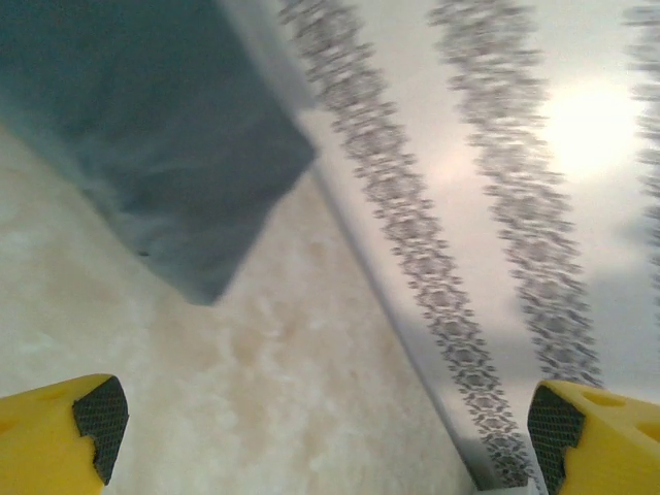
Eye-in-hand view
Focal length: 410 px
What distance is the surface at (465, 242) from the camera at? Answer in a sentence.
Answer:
From where the picture was taken, the surface at (465, 242) is about 19.0 inches away.
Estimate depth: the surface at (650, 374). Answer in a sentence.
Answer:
The surface at (650, 374) is at a depth of 19.8 inches.
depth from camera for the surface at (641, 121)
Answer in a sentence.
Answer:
In camera coordinates, the surface at (641, 121) has a depth of 13.3 inches.
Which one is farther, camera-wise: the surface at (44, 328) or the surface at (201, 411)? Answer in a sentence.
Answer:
Between the surface at (44, 328) and the surface at (201, 411), the more distant from the lens is the surface at (201, 411).
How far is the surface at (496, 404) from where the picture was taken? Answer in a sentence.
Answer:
The distance between the lens and the surface at (496, 404) is 25.8 inches.
